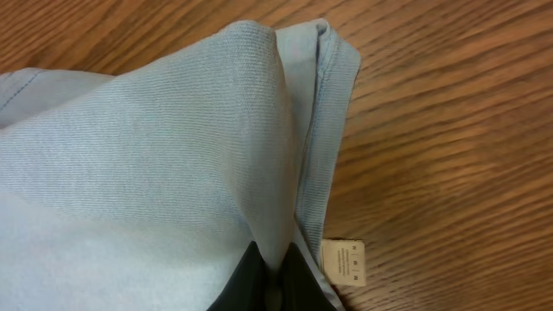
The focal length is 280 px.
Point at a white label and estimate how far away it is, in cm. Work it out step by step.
Pixel: (342, 251)
Edge pixels: (343, 240), (343, 284)
Apparent size = 284 - 240 = 44 px
Actual size ≈ 2.6 cm
Depth = focal length · actual size / apparent size = 280 · 2.6 / 44 = 16.5 cm
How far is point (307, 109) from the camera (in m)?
0.150
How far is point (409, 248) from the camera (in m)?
0.153
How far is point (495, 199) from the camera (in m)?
0.143
